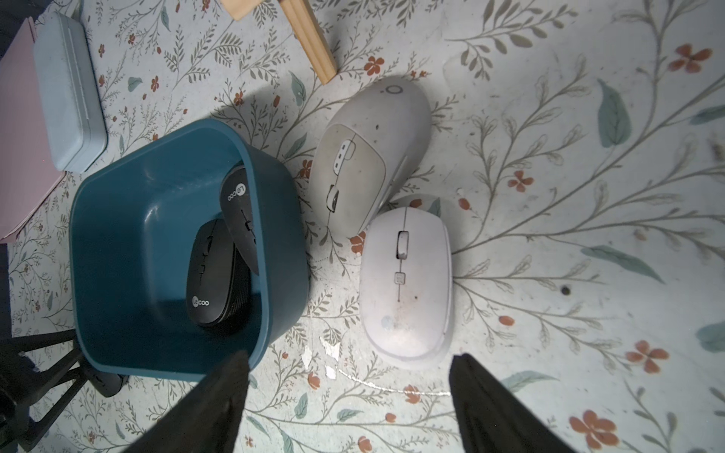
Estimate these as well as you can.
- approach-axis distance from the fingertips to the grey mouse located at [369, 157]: 9.0 cm
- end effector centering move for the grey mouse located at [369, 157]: right: 0.9 cm; up: 5.2 cm
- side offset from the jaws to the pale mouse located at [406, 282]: right: 3.2 cm
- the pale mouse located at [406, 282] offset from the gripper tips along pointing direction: 6.0 cm
